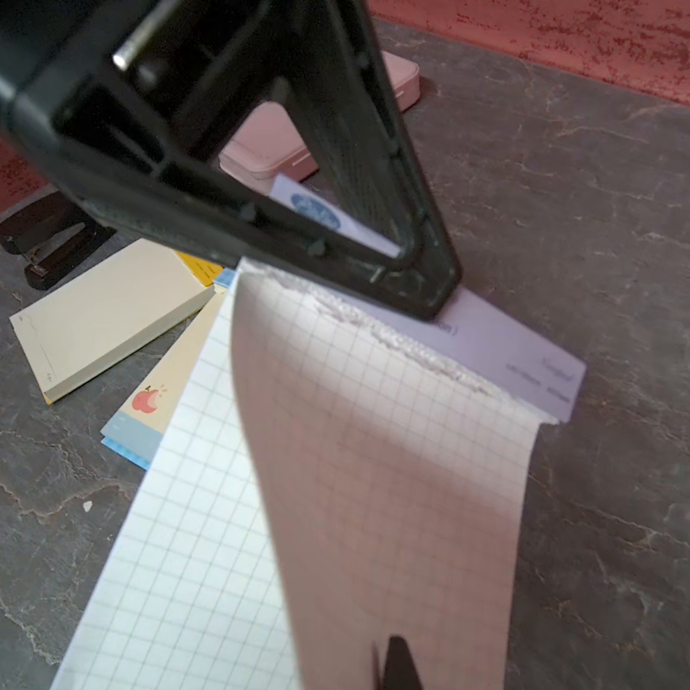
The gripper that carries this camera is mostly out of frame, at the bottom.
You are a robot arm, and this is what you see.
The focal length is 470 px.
jaw alignment to the black stapler at (47, 238) (cm; count right and down as positive)	[-26, -3]
the black stapler at (47, 238) camera distance (cm)	38
